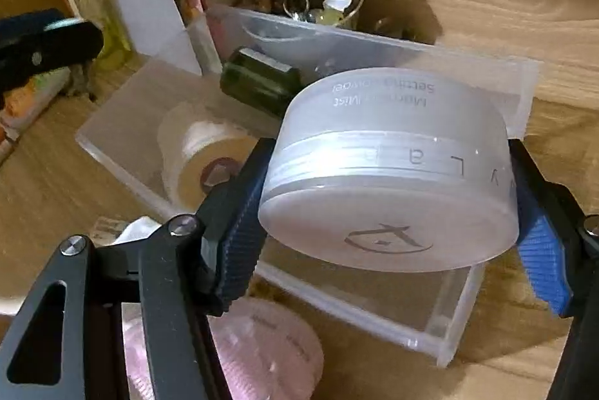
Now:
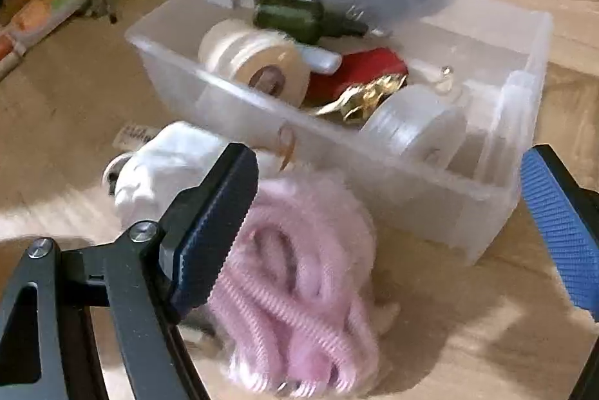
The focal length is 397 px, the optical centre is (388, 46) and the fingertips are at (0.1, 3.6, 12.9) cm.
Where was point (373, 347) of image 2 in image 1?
out of view
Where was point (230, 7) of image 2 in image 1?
[199, 74]
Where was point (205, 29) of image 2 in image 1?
[161, 115]
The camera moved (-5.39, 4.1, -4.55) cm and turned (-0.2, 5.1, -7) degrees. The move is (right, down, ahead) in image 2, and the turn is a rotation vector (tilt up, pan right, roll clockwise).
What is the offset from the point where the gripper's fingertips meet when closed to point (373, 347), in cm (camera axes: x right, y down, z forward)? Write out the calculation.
In image 1: out of view, so can't triangulate
Estimated depth: about 13.8 cm
Right of the camera: about -0.7 cm
Down from the camera: about 13.3 cm
From the fingertips = (right, down, depth) - fingertips = (-0.7, 13.3, 13.8) - (0.1, 3.6, 12.9) = (-0.8, 9.7, 0.9) cm
Between the fingers? no
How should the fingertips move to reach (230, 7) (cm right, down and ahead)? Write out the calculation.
In image 1: (199, 74)
Lens distortion: too large to triangulate
Estimated depth: about 32.4 cm
Right of the camera: about -13.7 cm
Down from the camera: about -3.4 cm
From the fingertips = (right, down, depth) - fingertips = (-13.7, -3.4, 32.4) - (0.1, 3.6, 12.9) = (-13.8, -7.0, 19.5) cm
Between the fingers? no
